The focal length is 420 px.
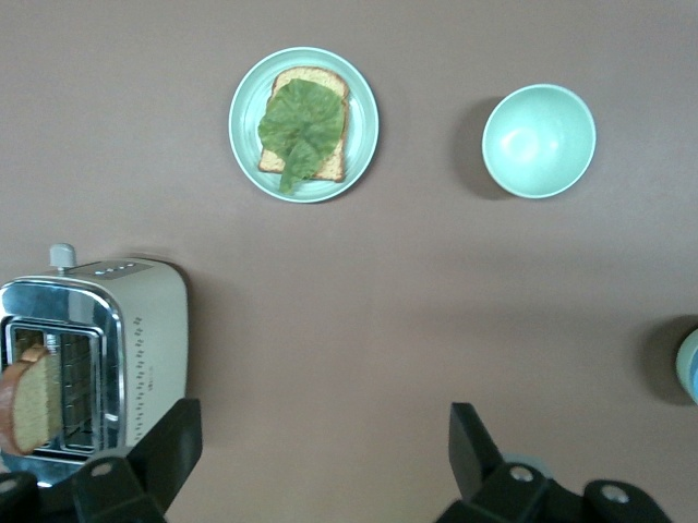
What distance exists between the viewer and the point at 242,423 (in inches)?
25.81

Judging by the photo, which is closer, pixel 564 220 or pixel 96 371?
pixel 96 371

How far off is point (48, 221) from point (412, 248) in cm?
53.9

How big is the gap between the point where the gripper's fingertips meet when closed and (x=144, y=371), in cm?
41.9

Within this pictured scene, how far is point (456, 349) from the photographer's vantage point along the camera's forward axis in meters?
0.614

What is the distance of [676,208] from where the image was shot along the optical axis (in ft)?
1.854

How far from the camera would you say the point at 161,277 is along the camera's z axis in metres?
0.565

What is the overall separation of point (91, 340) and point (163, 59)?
0.386m

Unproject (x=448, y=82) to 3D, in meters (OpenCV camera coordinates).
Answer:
(0.128, -0.245, 0.559)

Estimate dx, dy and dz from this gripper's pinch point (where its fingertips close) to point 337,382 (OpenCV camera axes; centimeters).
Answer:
(-1.2, 11.3, 47.0)

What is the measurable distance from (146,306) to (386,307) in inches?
12.40

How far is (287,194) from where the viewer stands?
0.578 metres

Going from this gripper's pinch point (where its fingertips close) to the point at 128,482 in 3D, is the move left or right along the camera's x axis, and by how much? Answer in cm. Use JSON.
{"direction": "left", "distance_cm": 4.3}

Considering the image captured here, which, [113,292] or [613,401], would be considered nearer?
[113,292]

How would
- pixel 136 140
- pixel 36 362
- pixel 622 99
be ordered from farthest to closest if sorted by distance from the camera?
pixel 136 140 > pixel 622 99 > pixel 36 362

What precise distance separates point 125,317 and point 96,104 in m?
0.332

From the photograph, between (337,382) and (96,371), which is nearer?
(96,371)

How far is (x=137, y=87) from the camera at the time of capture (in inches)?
23.02

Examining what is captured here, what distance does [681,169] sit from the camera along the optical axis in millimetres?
557

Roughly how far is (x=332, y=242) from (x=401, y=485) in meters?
0.393

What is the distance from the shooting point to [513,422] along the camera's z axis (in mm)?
625

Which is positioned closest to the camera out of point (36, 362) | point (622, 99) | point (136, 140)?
point (36, 362)

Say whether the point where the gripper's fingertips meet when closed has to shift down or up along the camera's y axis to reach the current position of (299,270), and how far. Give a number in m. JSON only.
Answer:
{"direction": "up", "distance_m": 0.056}

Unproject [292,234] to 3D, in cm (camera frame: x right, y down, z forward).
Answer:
(-8.5, -4.5, 60.5)

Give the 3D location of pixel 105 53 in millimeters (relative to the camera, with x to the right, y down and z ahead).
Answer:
(-342, -294, 580)

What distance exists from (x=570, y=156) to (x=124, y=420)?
0.626 meters

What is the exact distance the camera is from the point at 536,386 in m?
0.615
